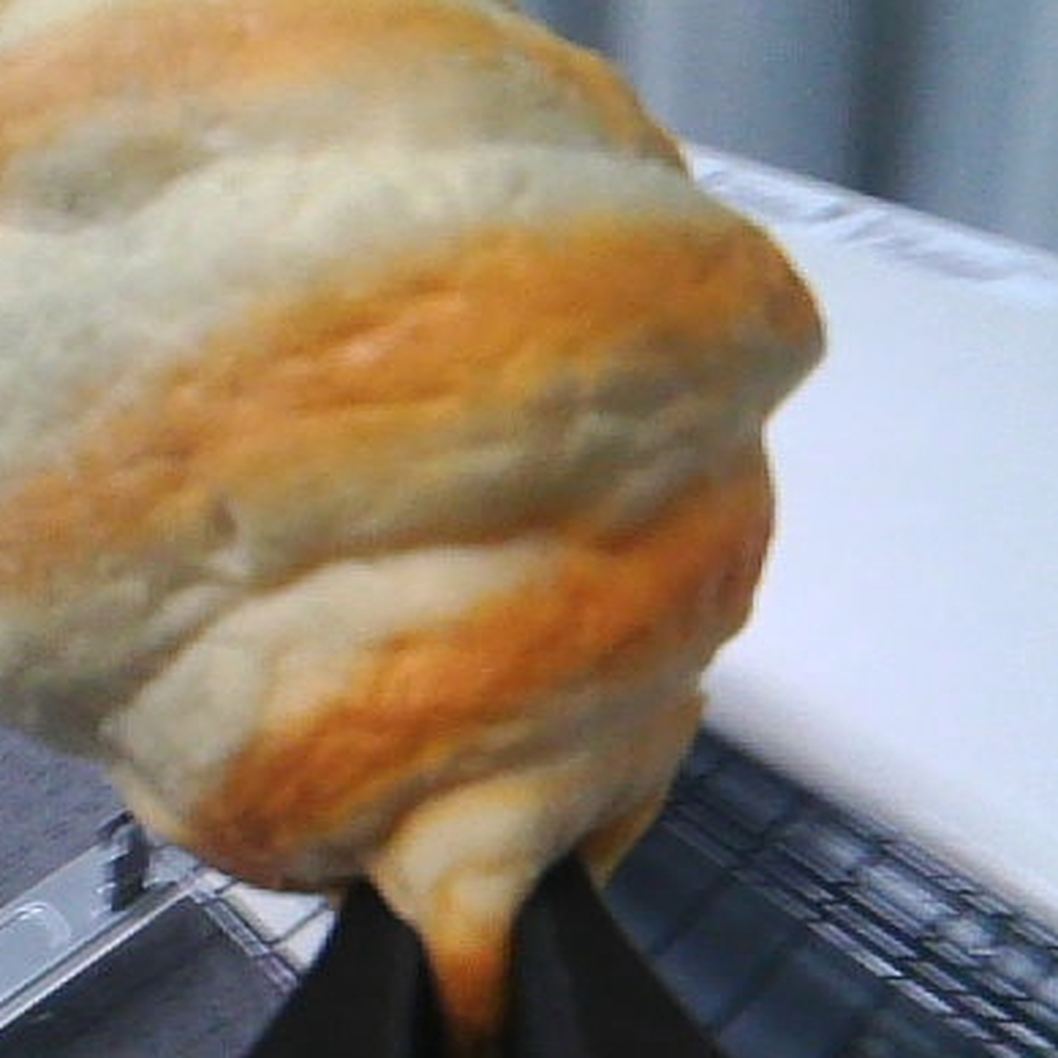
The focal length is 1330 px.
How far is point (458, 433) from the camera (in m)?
0.092
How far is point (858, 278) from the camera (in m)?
0.345
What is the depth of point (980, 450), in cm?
28.2
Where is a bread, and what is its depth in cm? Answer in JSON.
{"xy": [338, 474], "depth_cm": 9.1}
